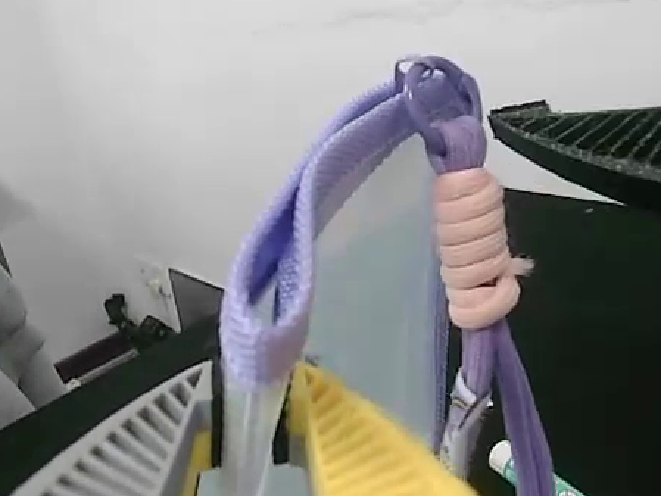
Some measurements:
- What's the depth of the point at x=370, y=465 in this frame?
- 12.6 cm
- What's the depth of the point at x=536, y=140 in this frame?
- 18.9 cm
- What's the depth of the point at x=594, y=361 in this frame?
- 53.8 cm
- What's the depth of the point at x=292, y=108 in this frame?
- 103.7 cm
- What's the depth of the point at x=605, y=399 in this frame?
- 49.7 cm
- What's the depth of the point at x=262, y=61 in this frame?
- 103.7 cm
